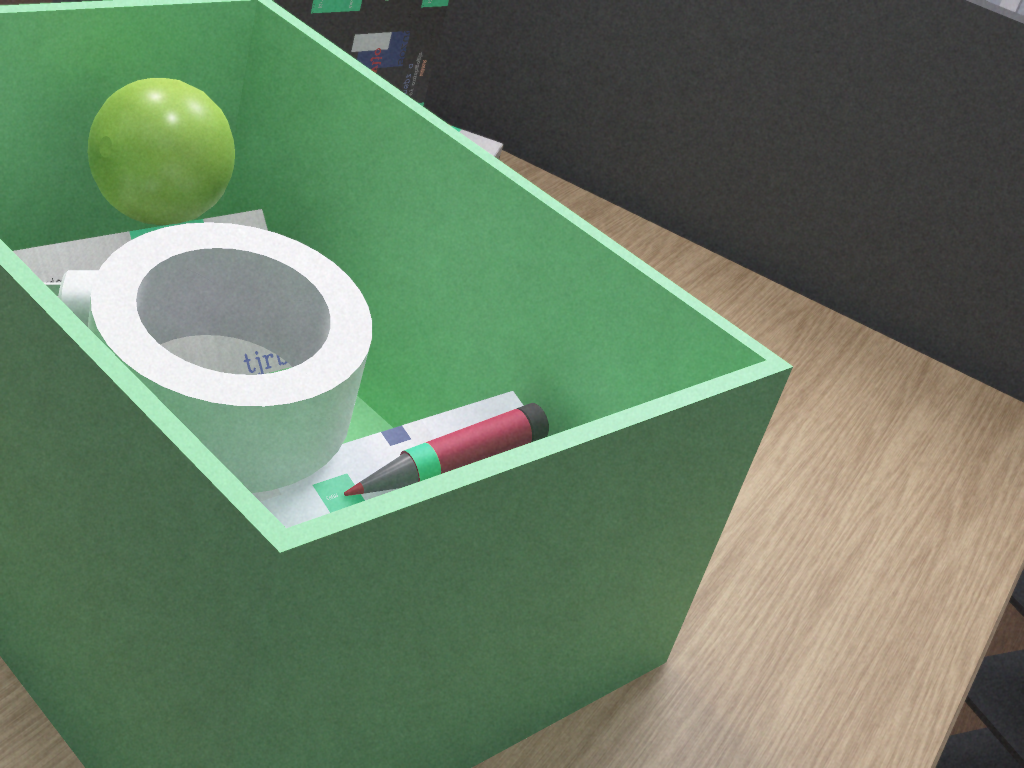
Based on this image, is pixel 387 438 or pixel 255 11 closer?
pixel 387 438

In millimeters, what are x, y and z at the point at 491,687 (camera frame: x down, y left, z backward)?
(119, 8, -583)

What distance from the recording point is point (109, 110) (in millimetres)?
709

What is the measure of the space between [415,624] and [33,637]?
16.2cm

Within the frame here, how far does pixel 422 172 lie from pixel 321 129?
0.264 feet

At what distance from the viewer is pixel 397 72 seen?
97.5 cm

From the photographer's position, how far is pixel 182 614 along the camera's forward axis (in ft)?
1.59

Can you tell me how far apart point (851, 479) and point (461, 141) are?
328 mm

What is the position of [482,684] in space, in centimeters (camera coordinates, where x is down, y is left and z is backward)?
(11.7, 1.1, -57.6)

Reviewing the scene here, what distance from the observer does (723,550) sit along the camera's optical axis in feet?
2.57

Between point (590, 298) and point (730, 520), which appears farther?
point (730, 520)

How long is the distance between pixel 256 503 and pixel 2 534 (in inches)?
6.71

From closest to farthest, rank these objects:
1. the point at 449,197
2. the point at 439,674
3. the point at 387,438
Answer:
the point at 439,674
the point at 387,438
the point at 449,197

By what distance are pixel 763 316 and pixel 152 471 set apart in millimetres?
621

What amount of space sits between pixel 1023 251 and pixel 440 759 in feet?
1.97

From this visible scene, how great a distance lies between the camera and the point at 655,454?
56.7 centimetres

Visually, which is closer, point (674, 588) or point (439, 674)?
point (439, 674)

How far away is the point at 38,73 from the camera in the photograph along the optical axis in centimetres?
73.0

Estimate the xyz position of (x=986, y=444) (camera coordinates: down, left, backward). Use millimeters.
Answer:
(39, -305, -953)

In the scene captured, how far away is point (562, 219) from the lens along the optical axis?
26.47 inches

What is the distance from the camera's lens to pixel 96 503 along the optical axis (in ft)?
1.67

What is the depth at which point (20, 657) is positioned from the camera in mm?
584

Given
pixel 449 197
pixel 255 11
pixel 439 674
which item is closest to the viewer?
pixel 439 674
